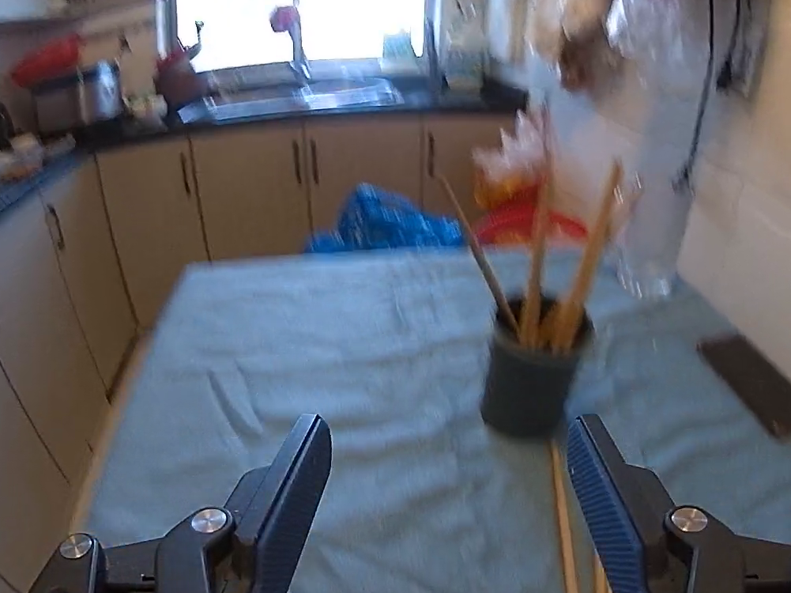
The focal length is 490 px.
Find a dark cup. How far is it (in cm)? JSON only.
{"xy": [526, 383], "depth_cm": 35.9}
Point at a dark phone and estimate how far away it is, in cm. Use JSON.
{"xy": [755, 379], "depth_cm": 45.5}
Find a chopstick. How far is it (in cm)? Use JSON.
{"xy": [570, 589], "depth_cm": 26.9}
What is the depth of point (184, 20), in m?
1.572
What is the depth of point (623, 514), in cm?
7.9
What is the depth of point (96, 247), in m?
1.245
